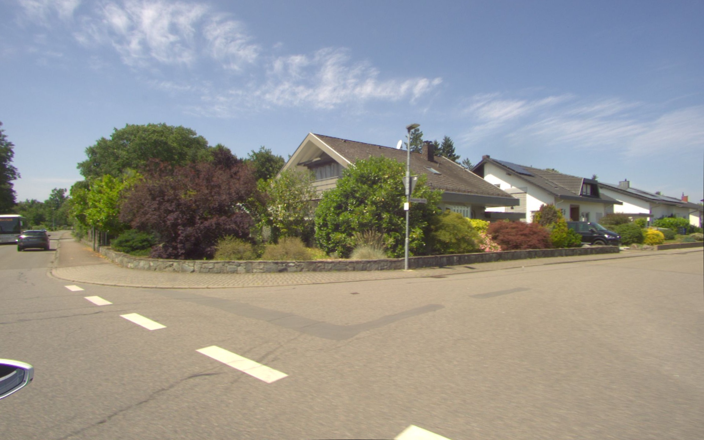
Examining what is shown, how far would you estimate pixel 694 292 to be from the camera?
8997 millimetres

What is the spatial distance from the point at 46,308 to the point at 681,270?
774 inches

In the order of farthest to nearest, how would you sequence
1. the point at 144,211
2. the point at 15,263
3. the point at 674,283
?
the point at 15,263
the point at 144,211
the point at 674,283

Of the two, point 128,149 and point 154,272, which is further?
point 128,149

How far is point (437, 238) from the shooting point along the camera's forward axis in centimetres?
1558

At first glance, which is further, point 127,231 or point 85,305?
point 127,231

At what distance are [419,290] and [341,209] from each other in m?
8.50

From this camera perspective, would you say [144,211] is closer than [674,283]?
No

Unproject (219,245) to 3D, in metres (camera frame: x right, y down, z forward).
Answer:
(-5.36, 0.74, 14.48)

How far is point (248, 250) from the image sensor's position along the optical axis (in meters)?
14.6

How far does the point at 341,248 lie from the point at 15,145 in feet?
220

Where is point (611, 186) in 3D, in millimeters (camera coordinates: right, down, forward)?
(33998, -5025, 47203)

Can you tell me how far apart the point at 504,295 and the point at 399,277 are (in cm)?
425

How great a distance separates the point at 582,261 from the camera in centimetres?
1730

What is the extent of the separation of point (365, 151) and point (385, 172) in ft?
26.7

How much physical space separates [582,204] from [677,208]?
80.6 feet

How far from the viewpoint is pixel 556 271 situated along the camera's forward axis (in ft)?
43.3

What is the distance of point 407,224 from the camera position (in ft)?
50.4

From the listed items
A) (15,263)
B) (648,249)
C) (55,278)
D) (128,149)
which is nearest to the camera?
(55,278)

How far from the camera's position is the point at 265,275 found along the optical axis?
38.8 feet

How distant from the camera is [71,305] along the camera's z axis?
727 cm

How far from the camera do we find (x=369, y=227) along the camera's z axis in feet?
50.0

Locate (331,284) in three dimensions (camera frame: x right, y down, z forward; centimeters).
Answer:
(-60, 159, 1035)
